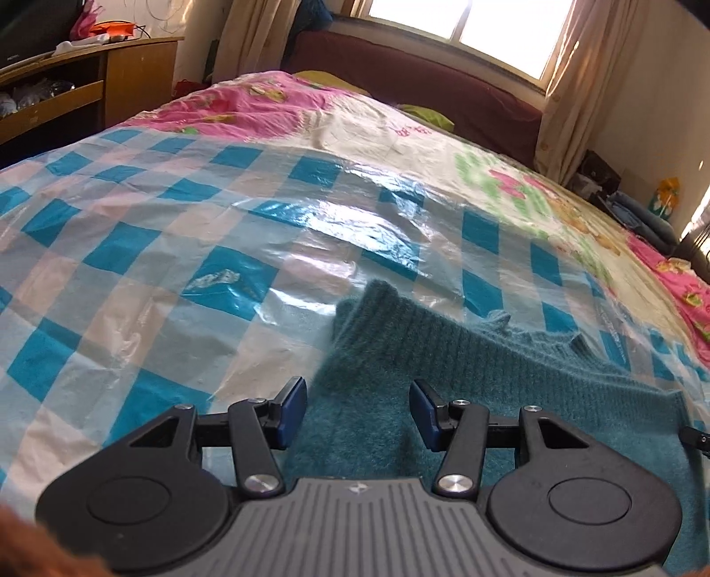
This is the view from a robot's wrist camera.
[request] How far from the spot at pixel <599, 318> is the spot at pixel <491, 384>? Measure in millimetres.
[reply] 306 mm
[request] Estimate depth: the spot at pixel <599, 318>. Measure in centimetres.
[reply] 36.7 cm
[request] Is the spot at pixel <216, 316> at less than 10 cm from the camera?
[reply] Nope
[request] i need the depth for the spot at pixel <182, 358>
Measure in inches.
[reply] 7.0 in
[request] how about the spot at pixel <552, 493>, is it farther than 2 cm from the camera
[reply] Yep
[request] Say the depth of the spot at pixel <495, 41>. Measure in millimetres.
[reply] 1479 mm
